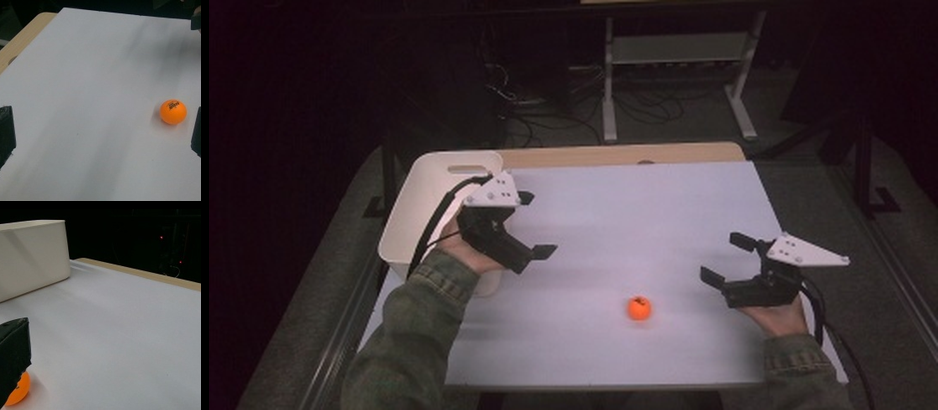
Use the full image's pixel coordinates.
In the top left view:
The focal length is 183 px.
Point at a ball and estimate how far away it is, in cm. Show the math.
Pixel: (173, 111)
Endpoints: (163, 102), (182, 121)
Size in the image = √((182 - 163)² + (121 - 102)²) = 27 px
Actual size ≈ 4.0 cm
Depth = focal length · actual size / size in the image = 183 · 4.0 / 27 = 27.1 cm
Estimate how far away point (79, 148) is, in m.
0.30
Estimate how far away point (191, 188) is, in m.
0.24
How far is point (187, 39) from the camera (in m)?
0.43
